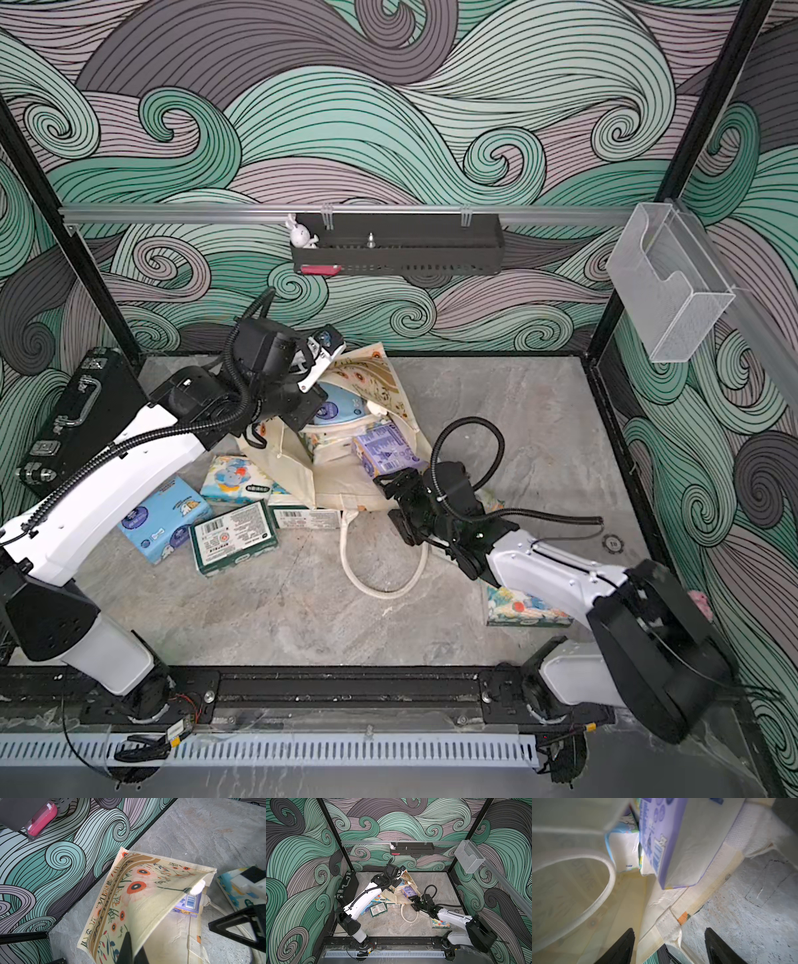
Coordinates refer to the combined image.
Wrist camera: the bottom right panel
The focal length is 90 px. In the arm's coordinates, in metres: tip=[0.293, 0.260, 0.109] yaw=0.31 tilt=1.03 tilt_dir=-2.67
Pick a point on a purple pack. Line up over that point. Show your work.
Purple pack: pixel (675, 841)
Spot straight below the gripper: (730, 894)
Offset right in the image ≈ -0.022 m
Offset up in the image ≈ 0.078 m
Image right, in the arm's axes = (cos(yaw), sin(yaw)) = (cos(0.31), sin(0.31)) = (0.952, 0.305)
Image up, in the arm's axes = (-sin(yaw), cos(yaw)) = (-0.305, 0.952)
Move = offset right × image right + offset up × image up = -0.022 × (0.952, 0.305) + 0.078 × (-0.305, 0.952) = (-0.045, 0.068) m
New position = tip + move = (0.293, 0.260) + (-0.045, 0.068) = (0.248, 0.328) m
Length of the move = √((-0.045)² + 0.068²) = 0.082 m
Lined up before the move (within 0.02 m)? 0.082 ≥ 0.02, so no
